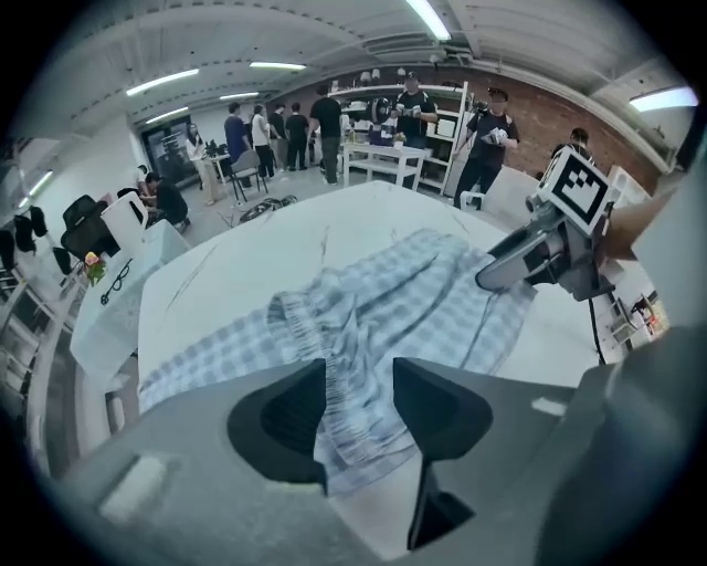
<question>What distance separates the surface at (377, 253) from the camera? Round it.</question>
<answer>The distance between the camera and the surface at (377, 253) comes out to 24 cm.</answer>
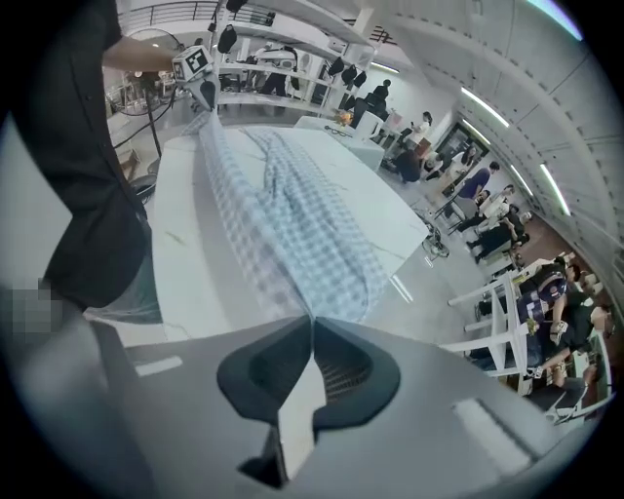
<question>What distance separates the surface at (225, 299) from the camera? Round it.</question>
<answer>The distance between the camera and the surface at (225, 299) comes out to 17 cm.</answer>
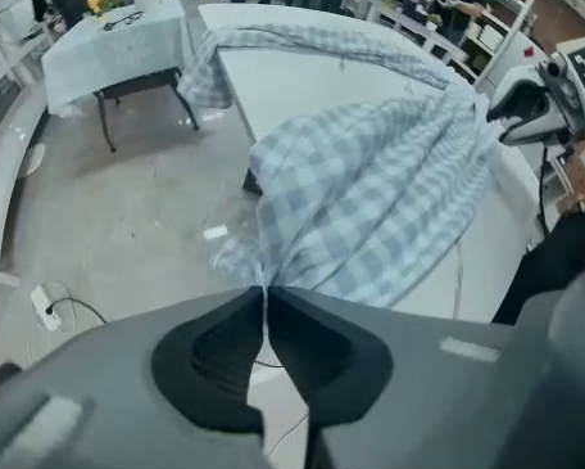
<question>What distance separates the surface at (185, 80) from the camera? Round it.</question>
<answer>The distance between the camera and the surface at (185, 80) comes out to 18 cm.</answer>
